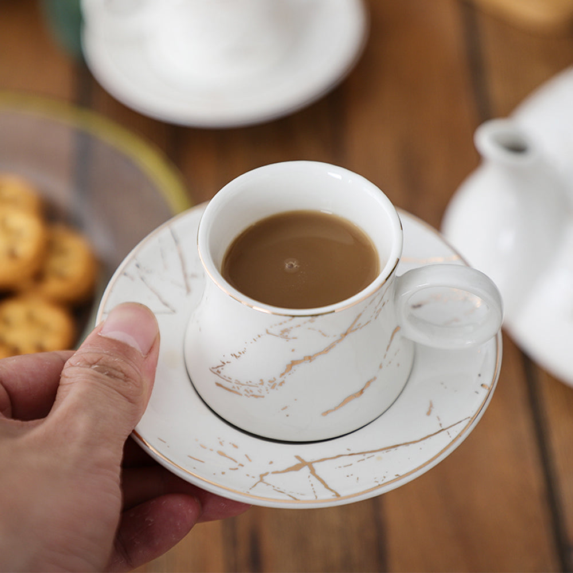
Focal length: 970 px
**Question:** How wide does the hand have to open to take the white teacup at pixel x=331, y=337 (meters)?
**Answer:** Somewhere near 0.104 metres.

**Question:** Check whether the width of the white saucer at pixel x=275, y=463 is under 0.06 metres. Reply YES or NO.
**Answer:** NO.

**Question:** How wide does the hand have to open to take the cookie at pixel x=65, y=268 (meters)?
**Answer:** 0.040 metres or so.

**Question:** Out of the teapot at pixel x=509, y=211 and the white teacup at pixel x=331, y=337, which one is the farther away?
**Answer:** I think the teapot.

